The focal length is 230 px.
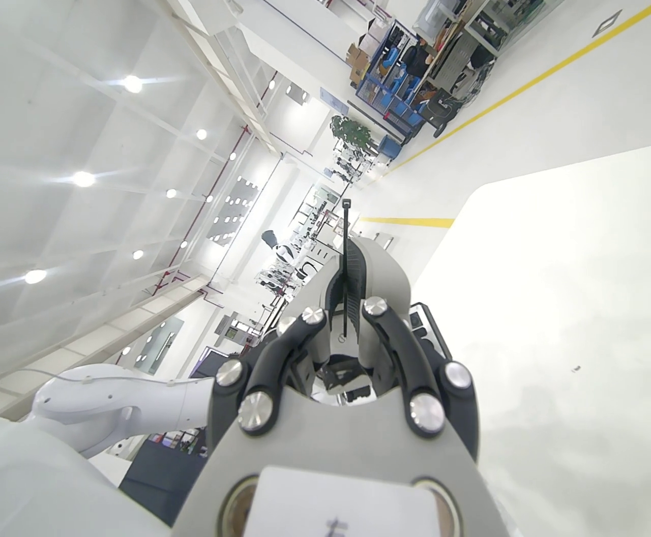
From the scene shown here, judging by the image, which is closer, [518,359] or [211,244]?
[518,359]

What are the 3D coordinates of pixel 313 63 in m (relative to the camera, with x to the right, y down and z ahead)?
(-0.591, -3.524, 4.248)

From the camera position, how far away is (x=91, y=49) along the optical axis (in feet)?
10.617

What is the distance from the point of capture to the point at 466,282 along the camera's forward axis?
22.34 inches

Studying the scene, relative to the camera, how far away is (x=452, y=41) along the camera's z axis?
10.417 ft

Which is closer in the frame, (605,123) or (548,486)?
(548,486)

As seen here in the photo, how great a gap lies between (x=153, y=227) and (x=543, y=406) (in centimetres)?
741.4

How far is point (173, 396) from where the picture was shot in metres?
0.437

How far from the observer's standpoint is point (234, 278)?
704.4 cm

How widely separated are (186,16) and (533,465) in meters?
6.113

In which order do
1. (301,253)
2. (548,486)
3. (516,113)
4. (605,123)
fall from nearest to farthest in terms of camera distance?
(548,486)
(605,123)
(516,113)
(301,253)

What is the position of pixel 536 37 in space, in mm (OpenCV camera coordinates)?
(2019, -2252, 2379)

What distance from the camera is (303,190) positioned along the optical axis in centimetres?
697.7

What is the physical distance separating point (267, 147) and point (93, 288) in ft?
17.715

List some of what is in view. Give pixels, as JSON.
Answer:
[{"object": "thin black plastic zip tie", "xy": [346, 224]}]

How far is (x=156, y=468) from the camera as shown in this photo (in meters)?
3.098

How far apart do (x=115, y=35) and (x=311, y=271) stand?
4682mm

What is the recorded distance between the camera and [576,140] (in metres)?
1.339
